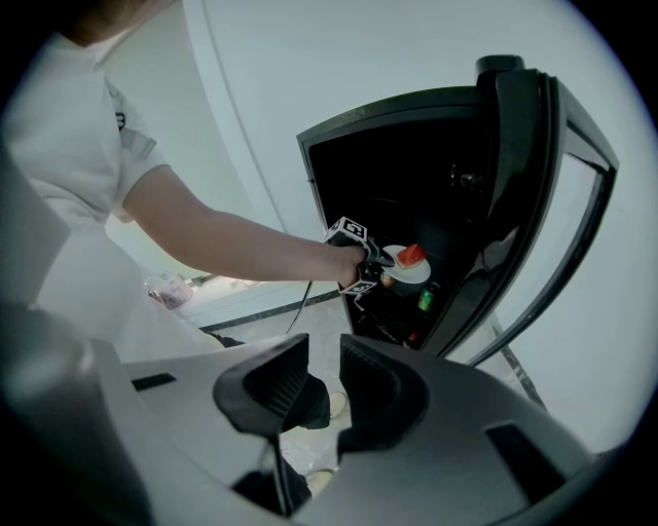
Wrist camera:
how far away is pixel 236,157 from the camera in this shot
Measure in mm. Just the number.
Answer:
573
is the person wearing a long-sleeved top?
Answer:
no, their sleeves are short.
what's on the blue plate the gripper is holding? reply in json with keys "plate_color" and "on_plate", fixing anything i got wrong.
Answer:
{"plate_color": "white", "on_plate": "a red piece of something, maybe food"}
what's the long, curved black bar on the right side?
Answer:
a door handle
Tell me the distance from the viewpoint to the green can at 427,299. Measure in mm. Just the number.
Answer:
472
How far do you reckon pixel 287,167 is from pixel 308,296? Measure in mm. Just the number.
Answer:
893
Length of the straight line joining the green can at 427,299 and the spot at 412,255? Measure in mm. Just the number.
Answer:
194
